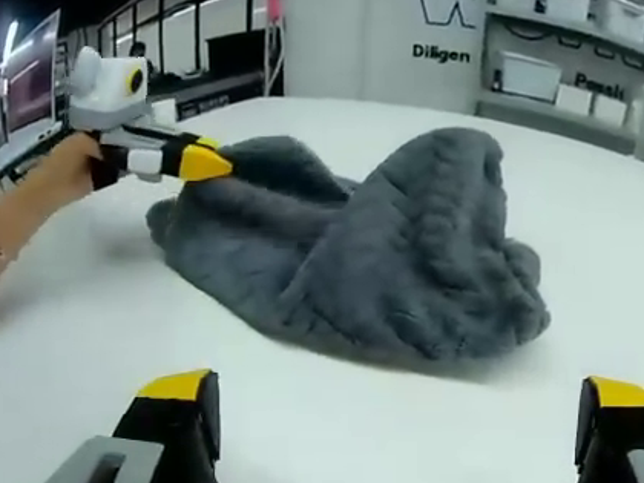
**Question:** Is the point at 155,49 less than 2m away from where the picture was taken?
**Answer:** no

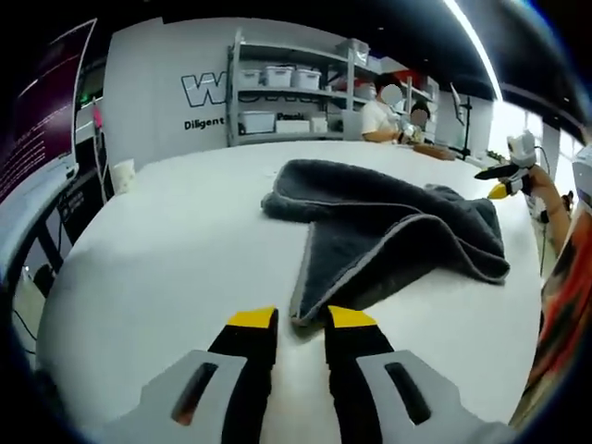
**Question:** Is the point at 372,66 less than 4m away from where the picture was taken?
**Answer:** yes

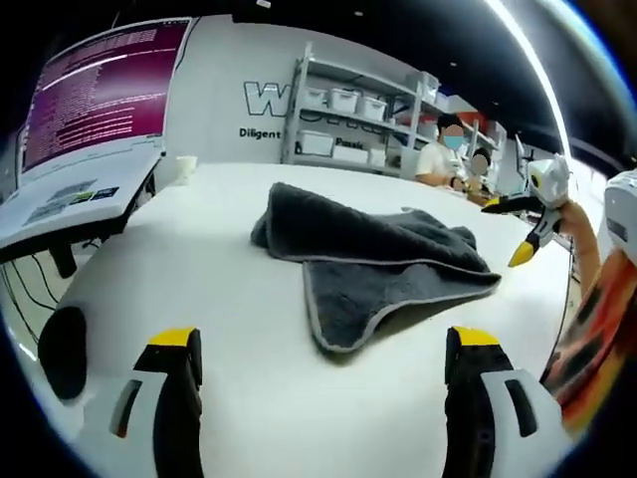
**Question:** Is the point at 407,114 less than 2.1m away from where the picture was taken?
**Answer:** no

